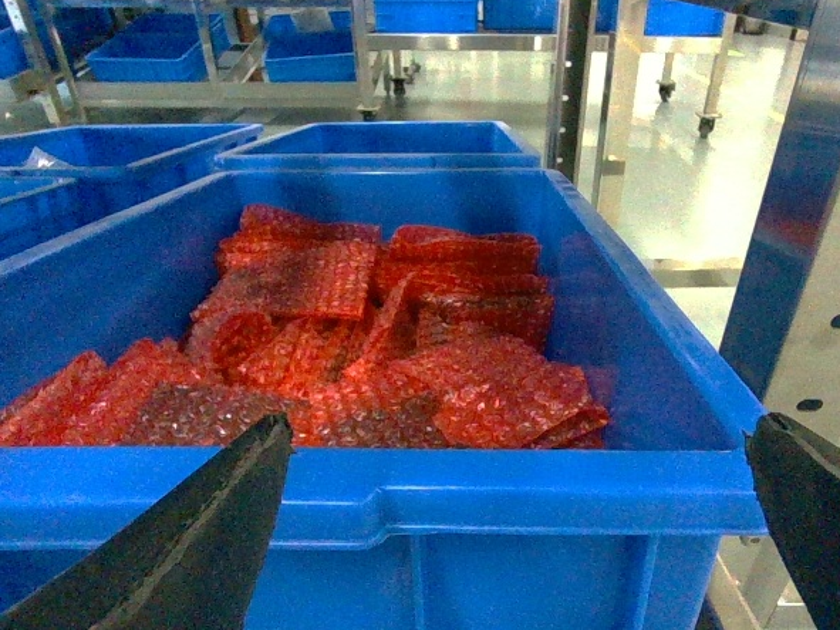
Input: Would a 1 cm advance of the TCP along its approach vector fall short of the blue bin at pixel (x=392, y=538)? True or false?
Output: true
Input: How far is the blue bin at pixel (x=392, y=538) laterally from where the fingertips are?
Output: 2.9 cm left
